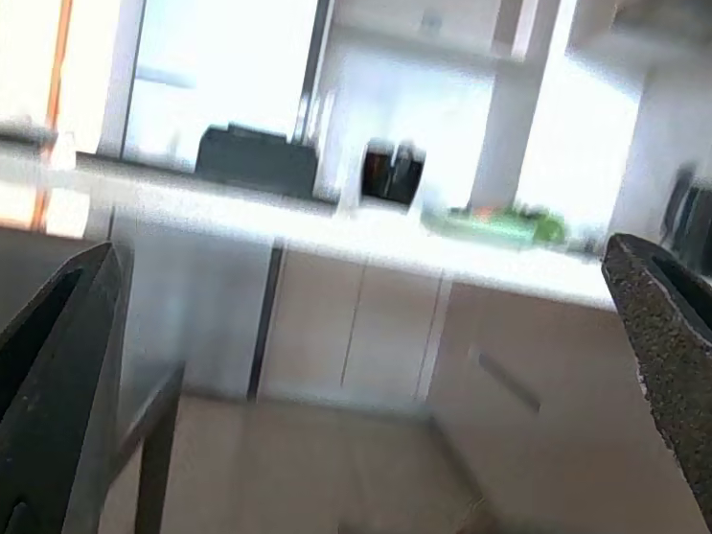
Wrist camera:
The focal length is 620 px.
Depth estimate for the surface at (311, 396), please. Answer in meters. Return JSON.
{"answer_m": 2.533}
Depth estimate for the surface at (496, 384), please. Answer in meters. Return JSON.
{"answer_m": 1.906}
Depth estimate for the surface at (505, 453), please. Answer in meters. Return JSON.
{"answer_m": 1.764}
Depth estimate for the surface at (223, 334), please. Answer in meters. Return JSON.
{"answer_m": 2.355}
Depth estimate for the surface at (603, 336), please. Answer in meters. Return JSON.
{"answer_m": 1.362}
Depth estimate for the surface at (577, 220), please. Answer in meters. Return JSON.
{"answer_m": 2.421}
